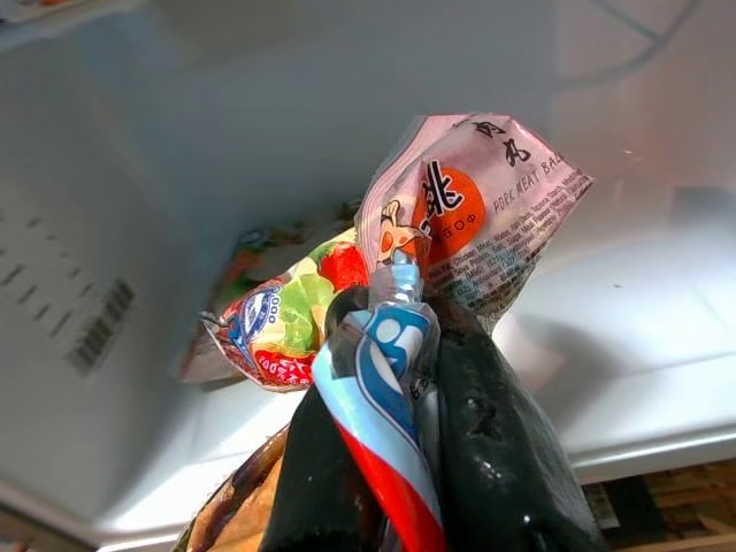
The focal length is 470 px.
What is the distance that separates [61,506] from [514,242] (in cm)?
22.5

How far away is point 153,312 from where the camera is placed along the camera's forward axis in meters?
0.290

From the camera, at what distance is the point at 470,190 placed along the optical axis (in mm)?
106

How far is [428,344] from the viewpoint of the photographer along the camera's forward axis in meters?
0.072

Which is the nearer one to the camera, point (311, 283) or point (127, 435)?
point (311, 283)

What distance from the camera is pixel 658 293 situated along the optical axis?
0.232 metres

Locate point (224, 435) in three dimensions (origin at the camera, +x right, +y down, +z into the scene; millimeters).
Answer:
(-71, 80, 228)

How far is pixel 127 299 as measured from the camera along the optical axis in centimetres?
27.6

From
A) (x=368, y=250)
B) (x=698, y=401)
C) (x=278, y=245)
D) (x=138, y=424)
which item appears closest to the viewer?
(x=368, y=250)

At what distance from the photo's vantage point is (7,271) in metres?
0.208

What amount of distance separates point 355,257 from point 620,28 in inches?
9.72

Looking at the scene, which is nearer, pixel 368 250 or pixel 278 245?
pixel 368 250

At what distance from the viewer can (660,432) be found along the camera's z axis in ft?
0.610

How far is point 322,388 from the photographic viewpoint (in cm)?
6.2

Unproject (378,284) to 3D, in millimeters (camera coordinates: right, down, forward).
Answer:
(2, 2, 89)

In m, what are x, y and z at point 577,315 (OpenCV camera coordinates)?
(0.105, 0.021, 0.232)

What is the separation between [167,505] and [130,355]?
8.9cm

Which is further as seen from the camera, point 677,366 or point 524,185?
point 677,366

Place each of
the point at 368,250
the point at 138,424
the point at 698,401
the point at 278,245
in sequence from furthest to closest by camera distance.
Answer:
the point at 278,245 → the point at 138,424 → the point at 698,401 → the point at 368,250

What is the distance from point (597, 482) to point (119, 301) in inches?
10.37

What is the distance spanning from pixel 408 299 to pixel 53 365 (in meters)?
0.213

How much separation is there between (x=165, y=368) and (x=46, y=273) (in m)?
0.079

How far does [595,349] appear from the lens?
217mm
